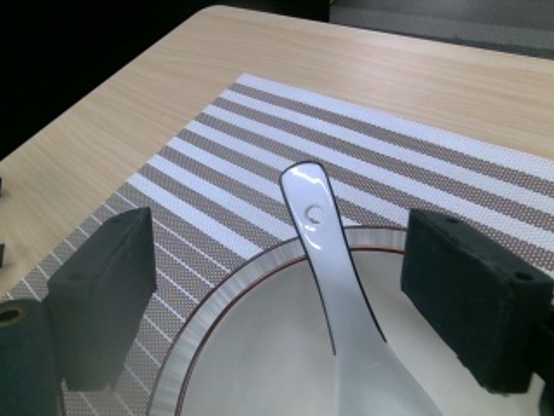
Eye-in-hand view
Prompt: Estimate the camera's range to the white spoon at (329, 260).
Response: 11.8 cm

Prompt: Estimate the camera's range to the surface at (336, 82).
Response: 31.6 cm

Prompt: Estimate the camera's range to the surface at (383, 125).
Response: 27.5 cm

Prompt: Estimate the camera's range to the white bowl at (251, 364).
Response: 14.2 cm

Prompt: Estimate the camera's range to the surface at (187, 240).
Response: 24.5 cm

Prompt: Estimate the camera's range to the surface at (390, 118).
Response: 27.8 cm

